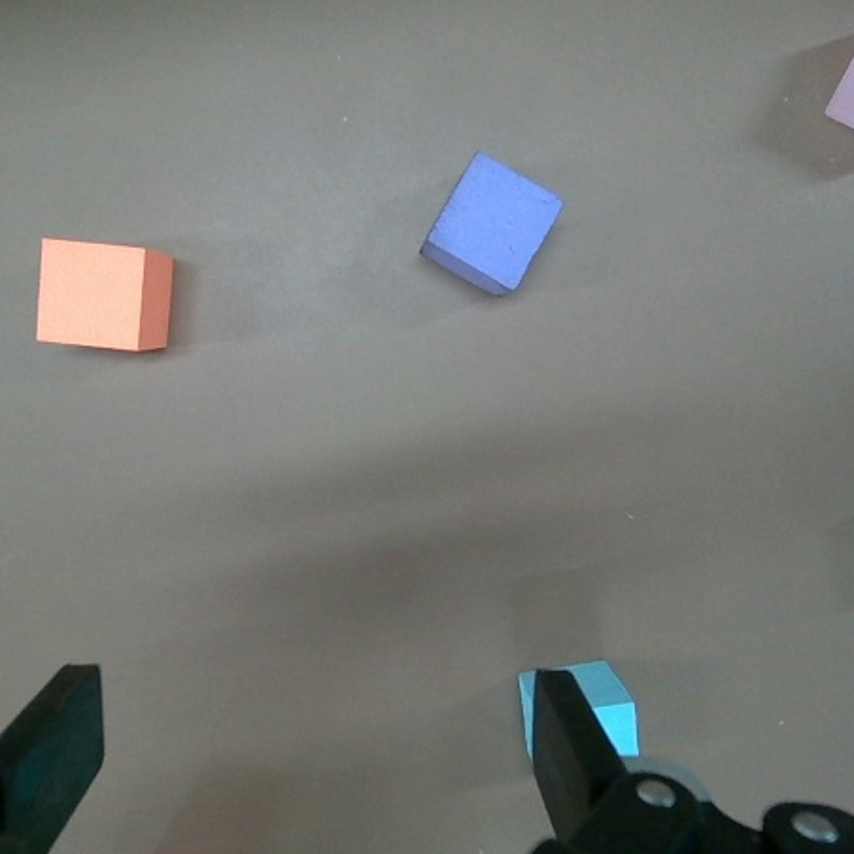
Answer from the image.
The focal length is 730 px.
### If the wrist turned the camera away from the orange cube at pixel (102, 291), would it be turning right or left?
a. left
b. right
b. right

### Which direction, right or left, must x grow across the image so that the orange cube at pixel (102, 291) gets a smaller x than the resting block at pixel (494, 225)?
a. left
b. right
b. right

